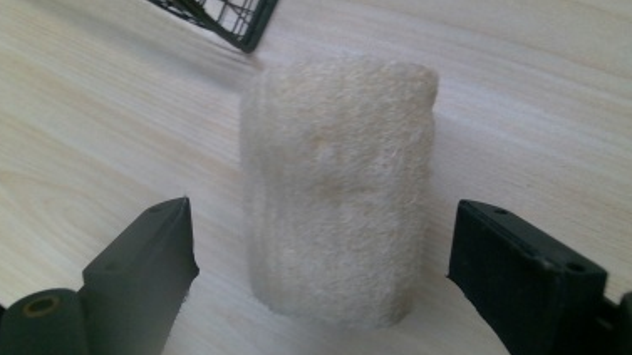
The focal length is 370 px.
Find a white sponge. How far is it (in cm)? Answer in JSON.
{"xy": [337, 116], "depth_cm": 9.8}
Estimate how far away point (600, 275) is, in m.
0.06
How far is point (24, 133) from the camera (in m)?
0.20
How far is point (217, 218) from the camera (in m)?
0.18
